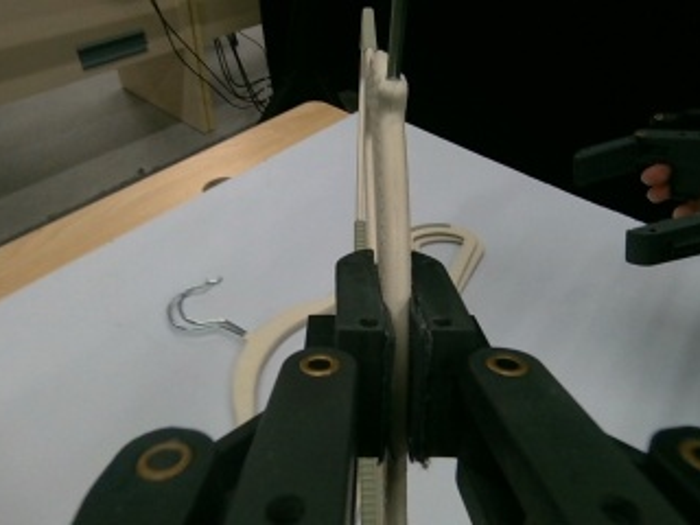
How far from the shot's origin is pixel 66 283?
41.2 centimetres

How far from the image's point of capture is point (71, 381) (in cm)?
34.3

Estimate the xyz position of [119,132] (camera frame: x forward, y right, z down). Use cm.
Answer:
(176.5, -87.3, -49.3)

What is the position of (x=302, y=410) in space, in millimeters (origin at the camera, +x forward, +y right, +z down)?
(62, -6, 19)

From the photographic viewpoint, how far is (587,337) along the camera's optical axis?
40.0 centimetres

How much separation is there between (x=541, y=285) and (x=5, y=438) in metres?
0.440

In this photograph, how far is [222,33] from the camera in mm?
1622

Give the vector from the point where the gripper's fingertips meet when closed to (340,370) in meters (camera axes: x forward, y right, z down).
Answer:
(-0.043, -0.008, 0.009)

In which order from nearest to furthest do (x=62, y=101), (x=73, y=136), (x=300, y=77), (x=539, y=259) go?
(x=539, y=259) → (x=300, y=77) → (x=73, y=136) → (x=62, y=101)

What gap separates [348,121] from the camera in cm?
64.5

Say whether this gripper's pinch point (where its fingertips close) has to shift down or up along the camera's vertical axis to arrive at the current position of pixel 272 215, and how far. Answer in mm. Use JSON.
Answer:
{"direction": "up", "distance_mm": 57}

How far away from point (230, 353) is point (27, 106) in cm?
205.1

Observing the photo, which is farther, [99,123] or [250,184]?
[99,123]

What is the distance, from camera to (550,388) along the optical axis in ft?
0.217

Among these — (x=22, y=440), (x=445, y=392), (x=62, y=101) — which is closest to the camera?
(x=445, y=392)

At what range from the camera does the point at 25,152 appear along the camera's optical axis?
5.392 ft

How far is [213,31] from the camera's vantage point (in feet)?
5.212

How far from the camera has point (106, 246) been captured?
1.466 feet

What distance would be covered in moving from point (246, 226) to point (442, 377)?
1.381ft

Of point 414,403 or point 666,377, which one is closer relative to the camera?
point 414,403

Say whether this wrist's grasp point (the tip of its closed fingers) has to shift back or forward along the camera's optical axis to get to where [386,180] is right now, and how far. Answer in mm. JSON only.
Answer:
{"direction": "back", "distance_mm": 20}

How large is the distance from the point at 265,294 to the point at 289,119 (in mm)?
357

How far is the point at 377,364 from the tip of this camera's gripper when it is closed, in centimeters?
3.5

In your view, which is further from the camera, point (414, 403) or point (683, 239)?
point (683, 239)

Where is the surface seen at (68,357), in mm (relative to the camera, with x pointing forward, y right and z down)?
(358, -217, 73)

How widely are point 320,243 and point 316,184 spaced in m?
0.099

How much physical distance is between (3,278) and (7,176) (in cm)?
139.7
